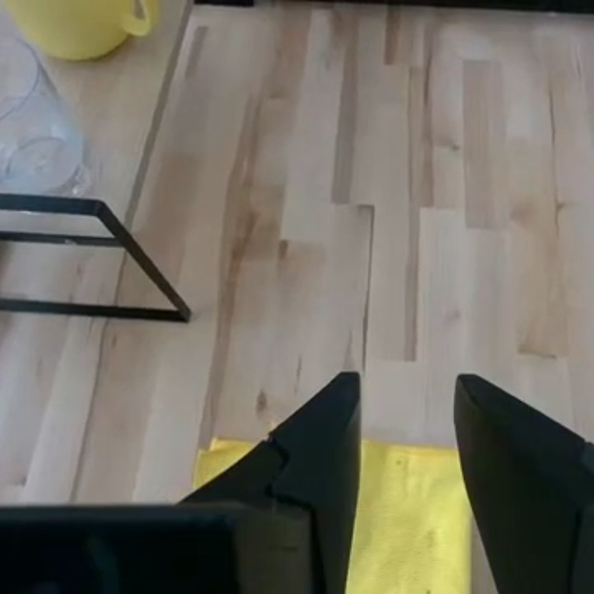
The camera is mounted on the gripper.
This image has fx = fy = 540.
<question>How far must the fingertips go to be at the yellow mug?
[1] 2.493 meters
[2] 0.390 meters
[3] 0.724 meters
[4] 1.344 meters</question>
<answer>[2]</answer>
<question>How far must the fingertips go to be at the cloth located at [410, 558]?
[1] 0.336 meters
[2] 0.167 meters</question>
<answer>[1]</answer>
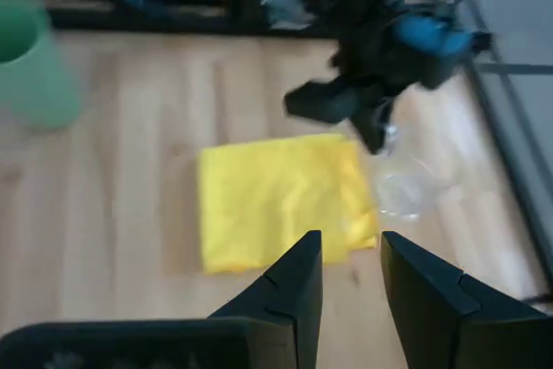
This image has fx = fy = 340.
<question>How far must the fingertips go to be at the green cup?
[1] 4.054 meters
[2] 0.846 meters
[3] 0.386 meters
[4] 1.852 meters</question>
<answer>[3]</answer>
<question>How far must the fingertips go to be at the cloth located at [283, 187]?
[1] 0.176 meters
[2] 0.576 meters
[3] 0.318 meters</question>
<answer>[3]</answer>
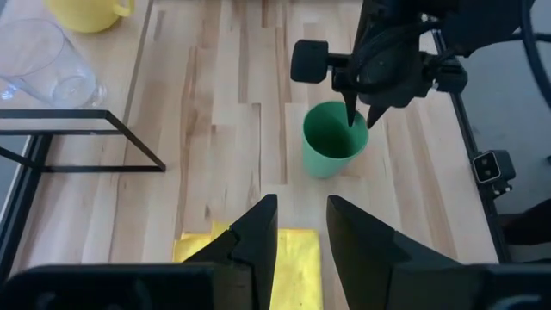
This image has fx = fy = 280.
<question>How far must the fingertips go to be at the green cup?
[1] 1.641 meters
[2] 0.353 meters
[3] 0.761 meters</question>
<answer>[2]</answer>
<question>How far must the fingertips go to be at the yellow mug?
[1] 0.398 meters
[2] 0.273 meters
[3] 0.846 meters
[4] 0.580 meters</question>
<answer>[1]</answer>
